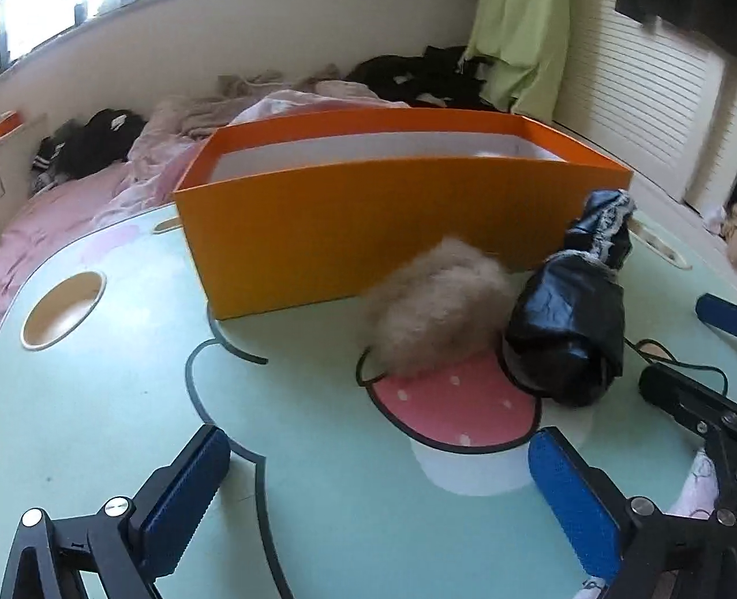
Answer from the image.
### Which one is farther, camera-wise: the spot at (545, 470) or the spot at (261, 390)?
The spot at (261, 390)

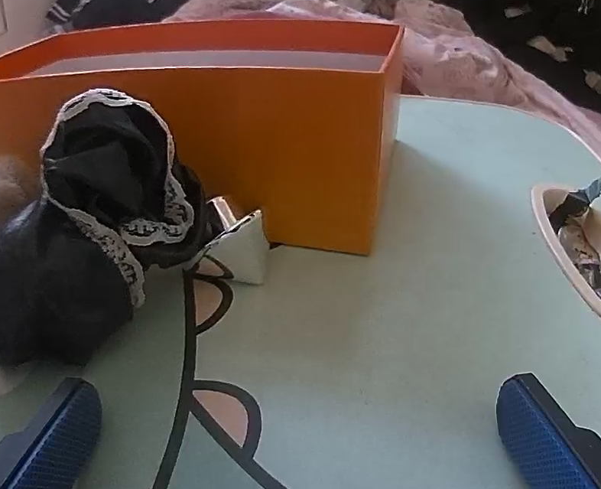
### Which one is farther, camera-wise: the spot at (296, 370) or the spot at (217, 112)?
The spot at (217, 112)

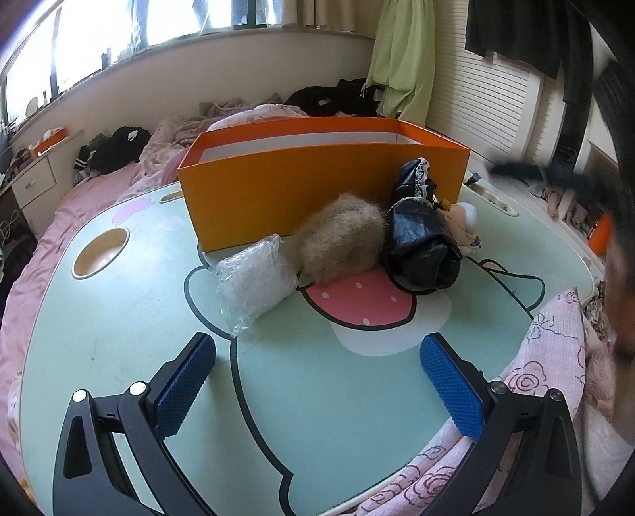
### Which one is farther, camera-wise: the spot at (212, 136) or the spot at (406, 233)?
The spot at (212, 136)

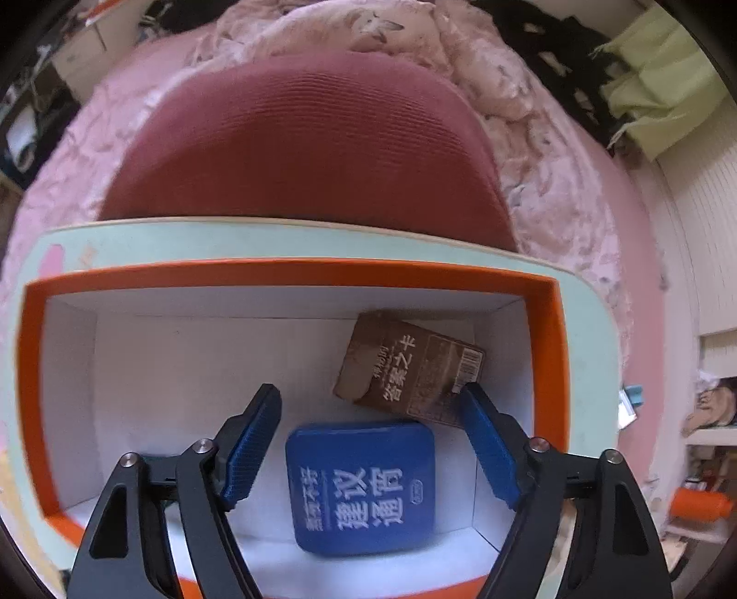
### Which one is farther, camera-wise: the spot at (234, 468) or the spot at (137, 364)?
The spot at (137, 364)

